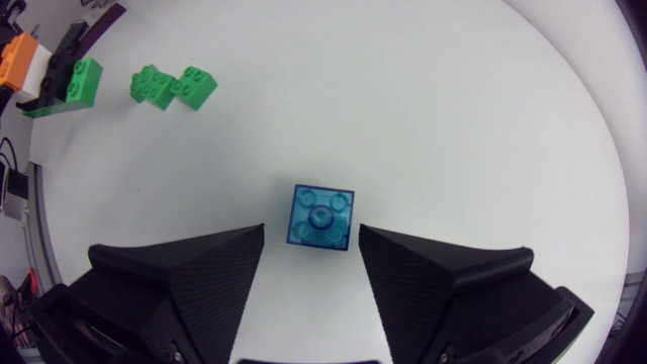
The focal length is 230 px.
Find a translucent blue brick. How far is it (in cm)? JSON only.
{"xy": [321, 205], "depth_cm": 11.4}
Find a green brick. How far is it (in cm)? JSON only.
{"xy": [196, 85], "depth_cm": 17.2}
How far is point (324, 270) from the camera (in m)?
0.142
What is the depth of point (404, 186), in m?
0.156
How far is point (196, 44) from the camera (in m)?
0.217
